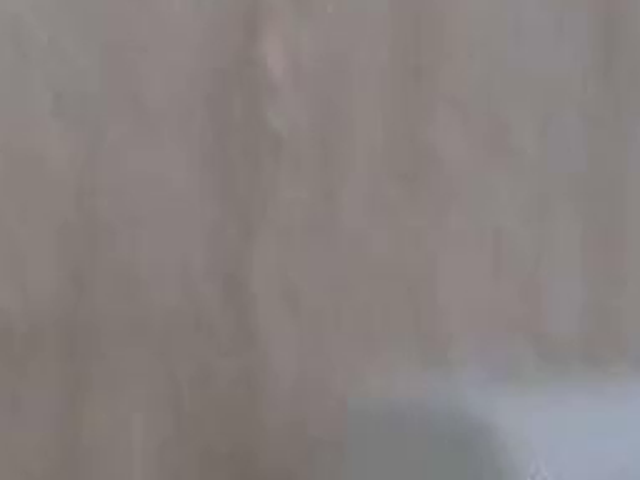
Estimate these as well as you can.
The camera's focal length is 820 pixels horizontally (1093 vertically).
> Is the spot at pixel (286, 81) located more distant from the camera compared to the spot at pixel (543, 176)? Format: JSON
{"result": false}
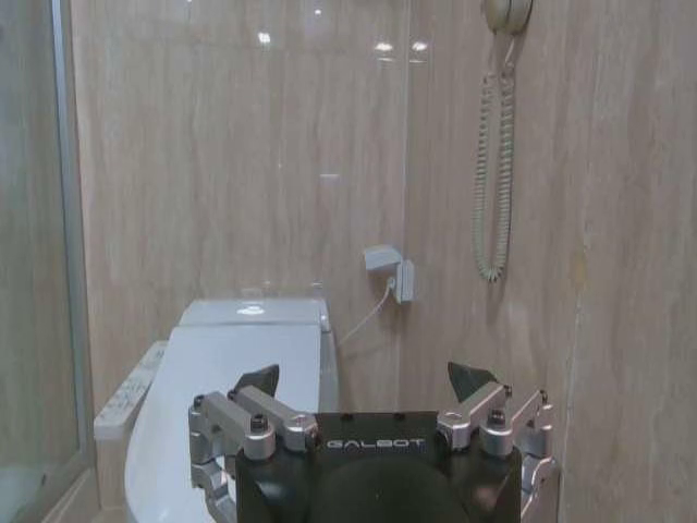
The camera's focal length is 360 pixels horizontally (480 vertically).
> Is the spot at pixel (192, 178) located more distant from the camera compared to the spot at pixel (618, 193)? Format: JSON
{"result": true}
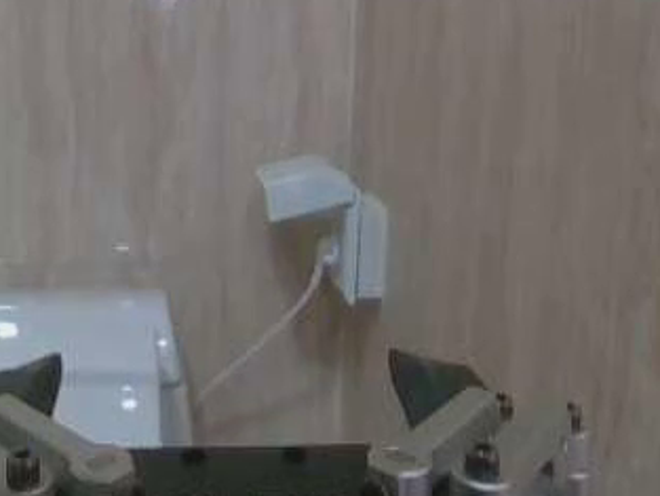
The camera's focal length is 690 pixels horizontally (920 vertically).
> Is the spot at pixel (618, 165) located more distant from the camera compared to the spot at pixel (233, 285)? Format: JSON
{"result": false}
